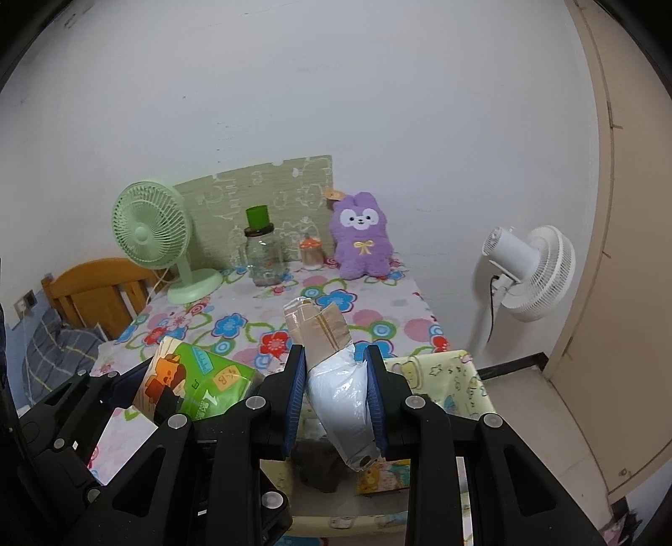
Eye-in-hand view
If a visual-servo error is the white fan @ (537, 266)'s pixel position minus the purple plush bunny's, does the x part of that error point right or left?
right
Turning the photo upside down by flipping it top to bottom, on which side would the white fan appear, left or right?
right
